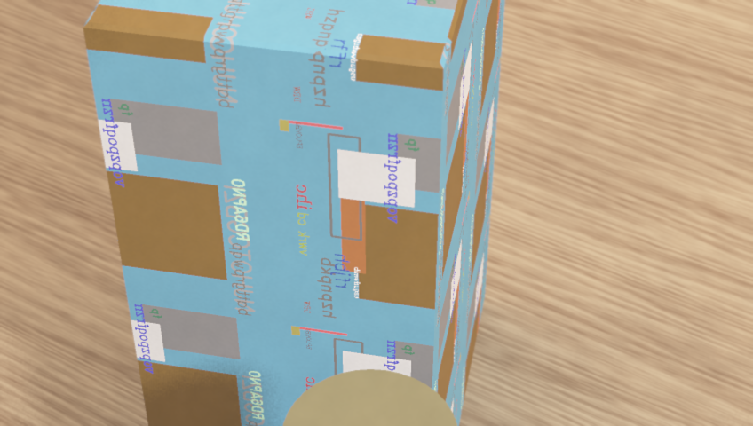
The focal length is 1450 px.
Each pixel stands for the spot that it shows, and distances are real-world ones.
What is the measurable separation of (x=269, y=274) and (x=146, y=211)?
1.10 inches

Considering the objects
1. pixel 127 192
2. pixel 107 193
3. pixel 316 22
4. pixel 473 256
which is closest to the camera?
pixel 316 22

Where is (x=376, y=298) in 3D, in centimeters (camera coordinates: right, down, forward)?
(0.0, 1.8, 29.7)

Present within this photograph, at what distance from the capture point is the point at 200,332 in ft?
1.03

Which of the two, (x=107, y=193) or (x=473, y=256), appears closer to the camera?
(x=473, y=256)

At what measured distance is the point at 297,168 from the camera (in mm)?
277

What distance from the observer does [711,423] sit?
1.328 feet

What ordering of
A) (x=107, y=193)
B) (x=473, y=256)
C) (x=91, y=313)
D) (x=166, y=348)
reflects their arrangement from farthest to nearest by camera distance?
1. (x=107, y=193)
2. (x=91, y=313)
3. (x=473, y=256)
4. (x=166, y=348)

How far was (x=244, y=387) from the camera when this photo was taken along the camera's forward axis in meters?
0.32

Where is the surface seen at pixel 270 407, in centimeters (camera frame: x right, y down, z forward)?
(-2.4, 4.4, 32.6)

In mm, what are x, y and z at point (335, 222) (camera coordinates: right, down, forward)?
(-8, 2, 285)

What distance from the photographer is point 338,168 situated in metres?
0.28

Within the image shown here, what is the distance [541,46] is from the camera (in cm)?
54.0

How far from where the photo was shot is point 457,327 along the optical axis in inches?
14.04

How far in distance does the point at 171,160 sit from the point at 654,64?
29.0 centimetres

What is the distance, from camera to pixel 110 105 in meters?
0.28

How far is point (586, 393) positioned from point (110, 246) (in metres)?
0.16

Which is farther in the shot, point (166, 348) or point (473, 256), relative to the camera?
point (473, 256)

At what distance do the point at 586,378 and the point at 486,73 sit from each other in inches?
4.53

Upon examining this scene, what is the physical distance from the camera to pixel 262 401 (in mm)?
326

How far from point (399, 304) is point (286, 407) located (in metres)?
0.04

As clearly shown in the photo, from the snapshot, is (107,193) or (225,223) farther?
(107,193)

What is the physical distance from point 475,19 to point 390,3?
0.04m
